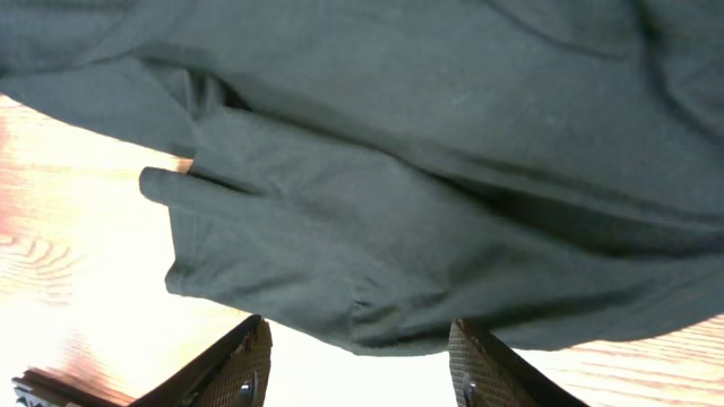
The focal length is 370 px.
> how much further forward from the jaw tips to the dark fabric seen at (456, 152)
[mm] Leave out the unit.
145
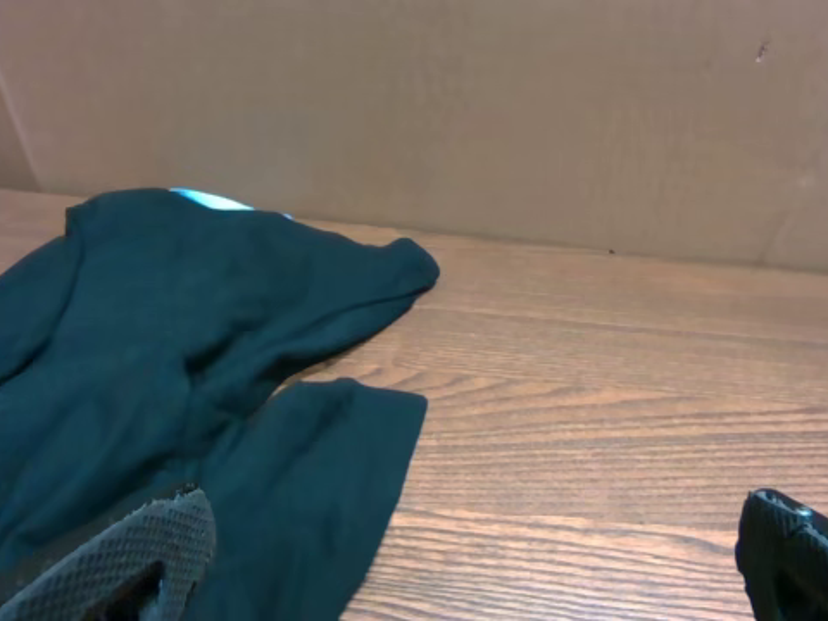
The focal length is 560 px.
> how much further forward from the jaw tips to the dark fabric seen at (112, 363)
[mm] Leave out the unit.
190
